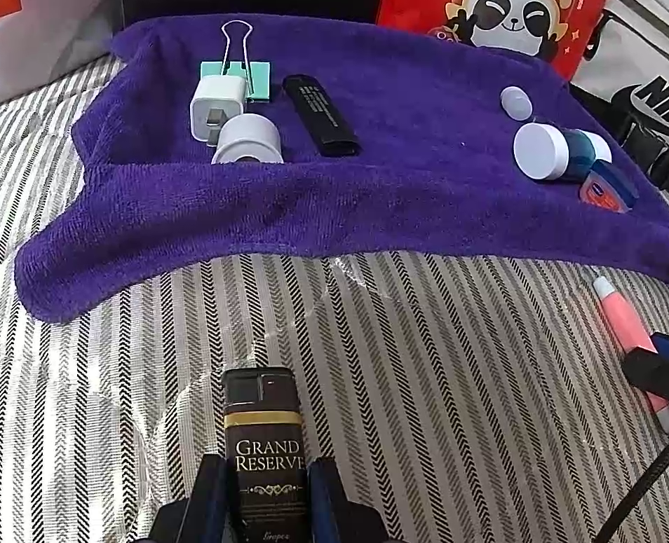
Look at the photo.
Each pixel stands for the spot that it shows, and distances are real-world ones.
the point at x=55, y=253–the point at x=203, y=146 distance: 99 mm
deeper object, the point at x=39, y=198 vs the point at x=175, y=371: the point at x=39, y=198
relative depth the point at x=389, y=255 wrt the point at x=105, y=175: 51 mm
depth margin the point at x=203, y=146 over the point at x=223, y=141: 35 mm
